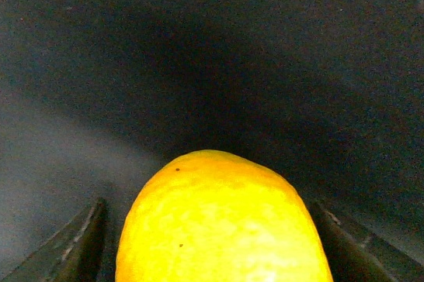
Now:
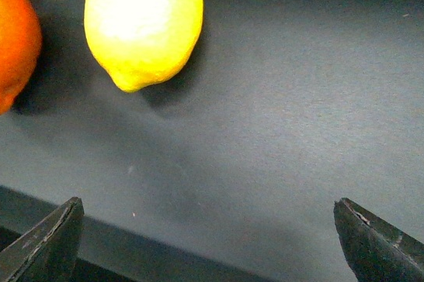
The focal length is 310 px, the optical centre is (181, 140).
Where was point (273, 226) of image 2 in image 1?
out of view
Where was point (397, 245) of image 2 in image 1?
on the gripper
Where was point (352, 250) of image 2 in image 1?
on the gripper
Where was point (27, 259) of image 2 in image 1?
on the gripper
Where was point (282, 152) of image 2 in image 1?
out of view
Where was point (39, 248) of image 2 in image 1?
on the gripper
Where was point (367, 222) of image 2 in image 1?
on the gripper
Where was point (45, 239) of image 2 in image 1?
on the gripper
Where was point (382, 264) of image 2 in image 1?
on the gripper
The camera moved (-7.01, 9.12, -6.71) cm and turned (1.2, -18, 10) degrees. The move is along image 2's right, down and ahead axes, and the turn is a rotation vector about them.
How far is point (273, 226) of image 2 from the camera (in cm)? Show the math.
In image 1: out of view, so can't triangulate
Depth by eye ≈ 18.0 cm
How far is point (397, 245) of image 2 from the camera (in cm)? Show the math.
In image 1: it moves with the camera, so can't triangulate
Depth by eye ≈ 7.5 cm
